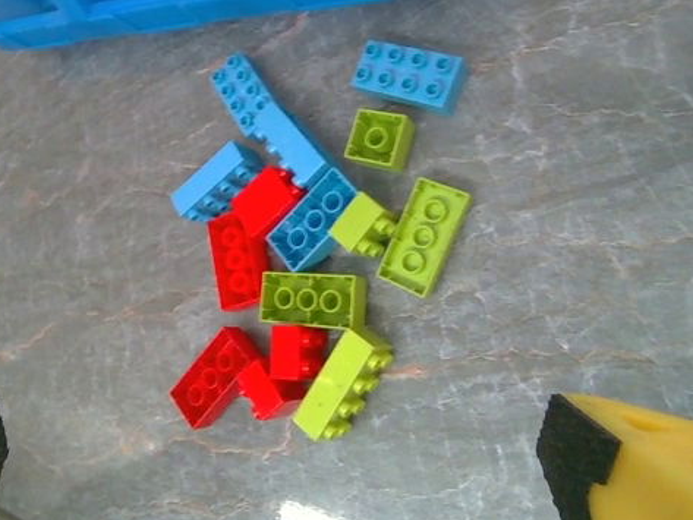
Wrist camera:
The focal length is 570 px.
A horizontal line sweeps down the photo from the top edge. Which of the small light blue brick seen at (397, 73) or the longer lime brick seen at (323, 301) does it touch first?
the small light blue brick
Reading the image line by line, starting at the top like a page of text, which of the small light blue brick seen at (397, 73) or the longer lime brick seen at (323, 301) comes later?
the longer lime brick
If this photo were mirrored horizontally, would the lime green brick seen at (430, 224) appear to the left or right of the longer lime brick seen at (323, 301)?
left
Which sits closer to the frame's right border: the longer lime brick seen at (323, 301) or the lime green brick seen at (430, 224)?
the lime green brick
